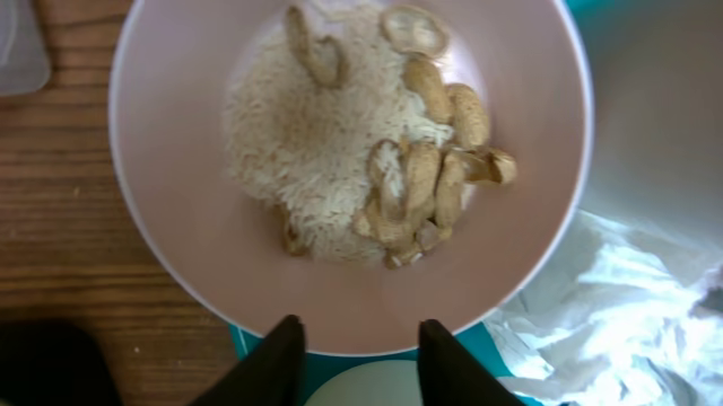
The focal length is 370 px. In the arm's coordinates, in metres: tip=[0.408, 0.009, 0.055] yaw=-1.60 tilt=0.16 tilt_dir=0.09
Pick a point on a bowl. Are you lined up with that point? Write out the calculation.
Bowl: at (209, 231)
Where the gripper would land: (362, 256)
Error right in the image ≈ -0.050 m
Error up in the image ≈ 0.017 m
Image right, in the arm's axes = (cos(yaw), sin(yaw)) = (cos(-1.60), sin(-1.60)) = (-0.029, -1.000)
Image up, in the arm's axes = (-sin(yaw), cos(yaw)) = (1.000, -0.029)
Move = error right · image right + error up · image up = -0.050 · (-0.029, -1.000) + 0.017 · (1.000, -0.029) = (0.018, 0.050) m
New position = tip + move = (0.408, 0.009) + (0.018, 0.050) = (0.426, 0.059) m
Length of the move = √(0.018² + 0.050²) = 0.053 m
Lined up (within 0.02 m)? 0.053 ≥ 0.02, so no
